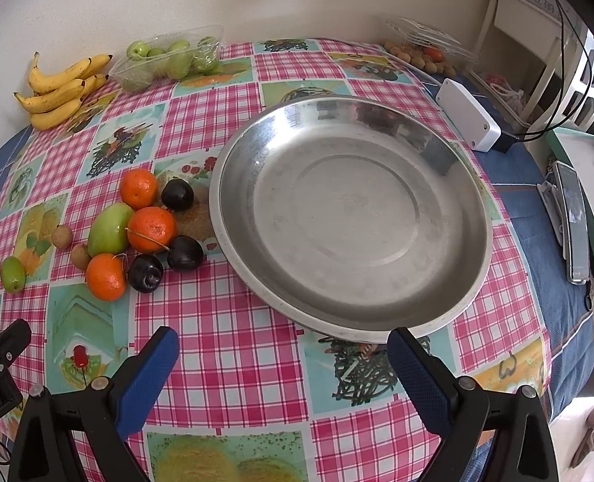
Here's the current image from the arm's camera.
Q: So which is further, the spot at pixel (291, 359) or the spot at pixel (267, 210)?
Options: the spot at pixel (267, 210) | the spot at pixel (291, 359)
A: the spot at pixel (267, 210)
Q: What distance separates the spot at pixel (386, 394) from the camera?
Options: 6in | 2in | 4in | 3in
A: 6in
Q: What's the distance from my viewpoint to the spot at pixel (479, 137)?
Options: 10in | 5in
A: 10in
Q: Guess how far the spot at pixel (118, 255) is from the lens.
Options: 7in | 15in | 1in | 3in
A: 7in
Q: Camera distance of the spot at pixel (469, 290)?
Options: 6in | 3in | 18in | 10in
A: 6in
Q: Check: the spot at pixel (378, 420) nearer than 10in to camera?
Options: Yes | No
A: Yes
